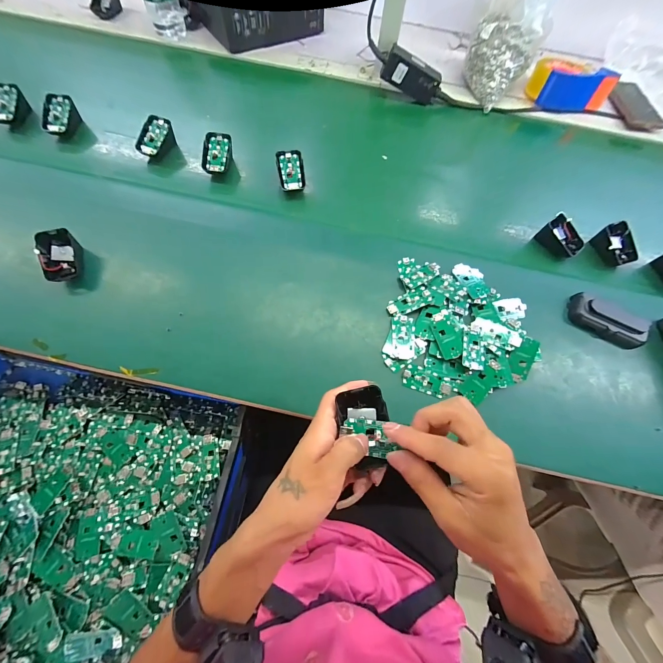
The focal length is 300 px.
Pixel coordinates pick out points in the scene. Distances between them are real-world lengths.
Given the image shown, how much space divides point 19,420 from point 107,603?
303mm

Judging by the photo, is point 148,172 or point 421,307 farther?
point 148,172

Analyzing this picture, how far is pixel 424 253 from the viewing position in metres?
0.504

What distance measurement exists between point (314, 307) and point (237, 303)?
112 mm

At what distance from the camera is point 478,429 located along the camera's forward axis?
231mm

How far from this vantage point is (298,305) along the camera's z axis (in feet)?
1.483

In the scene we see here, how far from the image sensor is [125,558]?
416 mm

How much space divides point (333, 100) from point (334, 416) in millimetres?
819

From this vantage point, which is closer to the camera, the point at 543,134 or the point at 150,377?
the point at 150,377

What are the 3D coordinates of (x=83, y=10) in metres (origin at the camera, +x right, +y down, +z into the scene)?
(-0.571, -0.740, 0.702)

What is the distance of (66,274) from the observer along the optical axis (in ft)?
1.404

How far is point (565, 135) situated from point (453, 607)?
0.954m

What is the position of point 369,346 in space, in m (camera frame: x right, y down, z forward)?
(0.054, 0.021, 0.428)

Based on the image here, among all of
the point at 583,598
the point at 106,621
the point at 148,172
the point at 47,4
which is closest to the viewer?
the point at 106,621

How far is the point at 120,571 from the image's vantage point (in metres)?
0.410

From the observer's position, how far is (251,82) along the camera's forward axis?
2.723ft

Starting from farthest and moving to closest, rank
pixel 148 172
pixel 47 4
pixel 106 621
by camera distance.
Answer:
1. pixel 47 4
2. pixel 148 172
3. pixel 106 621

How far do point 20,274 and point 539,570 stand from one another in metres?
0.694

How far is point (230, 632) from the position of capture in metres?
0.239

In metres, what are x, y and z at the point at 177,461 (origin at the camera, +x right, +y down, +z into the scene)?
(-0.229, 0.193, 0.454)

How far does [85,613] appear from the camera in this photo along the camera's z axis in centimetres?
39.3

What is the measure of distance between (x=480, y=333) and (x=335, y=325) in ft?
0.667

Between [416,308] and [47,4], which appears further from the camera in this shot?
[47,4]
